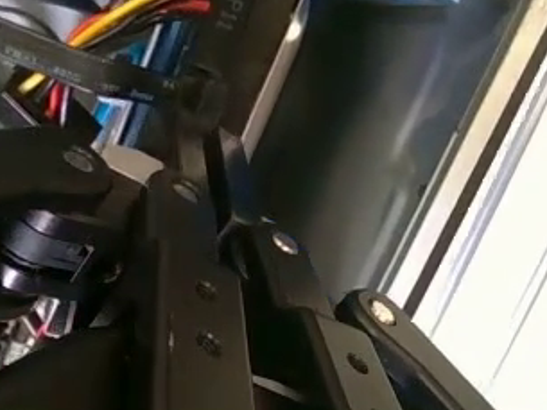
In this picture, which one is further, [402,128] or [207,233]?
[402,128]

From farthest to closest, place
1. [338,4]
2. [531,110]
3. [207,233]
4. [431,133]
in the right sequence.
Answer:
[531,110] > [338,4] > [431,133] > [207,233]

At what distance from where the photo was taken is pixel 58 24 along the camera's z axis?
0.906ft

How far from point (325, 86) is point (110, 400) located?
202mm

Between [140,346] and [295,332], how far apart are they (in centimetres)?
2.6

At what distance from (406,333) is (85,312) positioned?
50 millimetres

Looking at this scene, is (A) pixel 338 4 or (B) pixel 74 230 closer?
(B) pixel 74 230

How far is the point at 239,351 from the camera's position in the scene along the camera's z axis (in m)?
0.085

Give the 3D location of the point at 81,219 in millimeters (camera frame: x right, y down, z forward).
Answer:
(-28, 2, 101)

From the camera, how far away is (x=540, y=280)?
1.205 ft

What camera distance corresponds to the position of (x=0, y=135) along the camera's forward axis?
10.2 centimetres

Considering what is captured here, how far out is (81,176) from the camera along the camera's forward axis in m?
0.105

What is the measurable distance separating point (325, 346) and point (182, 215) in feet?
0.098

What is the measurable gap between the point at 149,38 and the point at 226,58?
1.8 centimetres

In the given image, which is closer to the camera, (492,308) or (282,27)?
(282,27)

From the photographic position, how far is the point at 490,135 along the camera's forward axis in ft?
0.505

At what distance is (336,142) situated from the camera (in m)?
0.240

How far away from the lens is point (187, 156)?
134 mm

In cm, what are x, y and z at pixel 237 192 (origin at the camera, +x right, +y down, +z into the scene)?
(-0.7, -0.2, 13.1)

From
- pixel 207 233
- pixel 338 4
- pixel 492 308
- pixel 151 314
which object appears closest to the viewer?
pixel 151 314

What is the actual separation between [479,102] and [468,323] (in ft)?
0.769

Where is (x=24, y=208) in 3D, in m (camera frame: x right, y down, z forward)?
(-0.034, 0.001, 0.095)

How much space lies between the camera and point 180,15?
0.484ft
